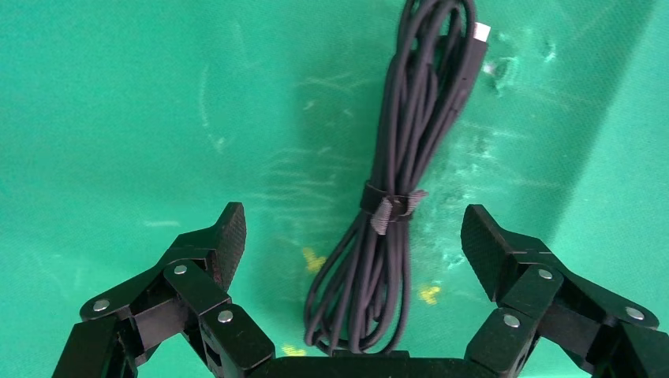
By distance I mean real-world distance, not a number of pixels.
What's the spatial distance between the spot at pixel 23,215 and the spot at pixel 184,24? Tell me briefly.
Estimated: 0.141 m.
What's the spatial distance between the spot at pixel 138,116 and the spot at pixel 206,322? Tell me briefly.
Estimated: 0.129 m.
What's the spatial distance between the spot at pixel 140,167 and the spot at pixel 487,137? Tell me briefly.
Estimated: 0.173 m.
Determine whether the spot at pixel 206,322 or the spot at pixel 140,167 is closer to the camera. Answer in a sentence.
The spot at pixel 206,322 sits closer.
Please tell me the depth of the spot at pixel 184,24 as seen from the camera. Tell me briefly.
0.157 m.
